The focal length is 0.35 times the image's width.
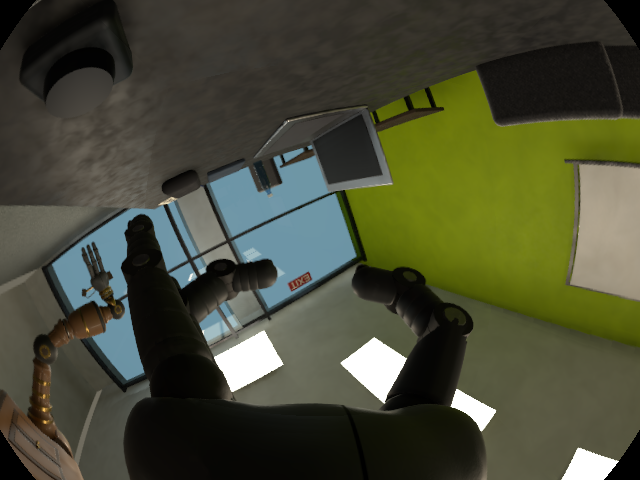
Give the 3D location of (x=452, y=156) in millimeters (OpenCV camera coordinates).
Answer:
(1467, -925, 2065)

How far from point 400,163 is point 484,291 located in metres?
2.077

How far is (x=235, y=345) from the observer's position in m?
3.566

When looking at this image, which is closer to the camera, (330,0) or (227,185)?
(330,0)

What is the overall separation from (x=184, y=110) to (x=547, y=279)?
3007 millimetres

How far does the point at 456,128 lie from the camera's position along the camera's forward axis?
6.067 ft

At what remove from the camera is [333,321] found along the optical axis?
341.7cm

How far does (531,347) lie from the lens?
1448 millimetres

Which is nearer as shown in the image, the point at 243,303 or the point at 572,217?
the point at 572,217

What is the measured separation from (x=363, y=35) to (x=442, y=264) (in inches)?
126.55

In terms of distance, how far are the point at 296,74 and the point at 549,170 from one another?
7.404 feet

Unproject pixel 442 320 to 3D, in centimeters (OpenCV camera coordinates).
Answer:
(5.2, 3.4, 8.1)

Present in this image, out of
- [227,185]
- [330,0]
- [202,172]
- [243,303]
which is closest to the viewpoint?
[330,0]

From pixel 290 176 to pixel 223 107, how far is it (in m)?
3.790

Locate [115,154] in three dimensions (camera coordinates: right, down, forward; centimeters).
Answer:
(-39.5, -16.5, 28.2)

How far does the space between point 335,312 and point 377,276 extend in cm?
371.9

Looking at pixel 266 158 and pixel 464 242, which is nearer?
pixel 266 158

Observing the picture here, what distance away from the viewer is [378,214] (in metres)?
3.692

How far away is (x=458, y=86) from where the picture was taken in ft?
5.115

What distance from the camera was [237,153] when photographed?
886 millimetres

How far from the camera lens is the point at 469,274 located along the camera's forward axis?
2.513 meters

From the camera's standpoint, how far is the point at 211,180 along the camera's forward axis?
1149 millimetres

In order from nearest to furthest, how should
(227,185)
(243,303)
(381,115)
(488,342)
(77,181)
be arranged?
(77,181) < (488,342) < (381,115) < (227,185) < (243,303)
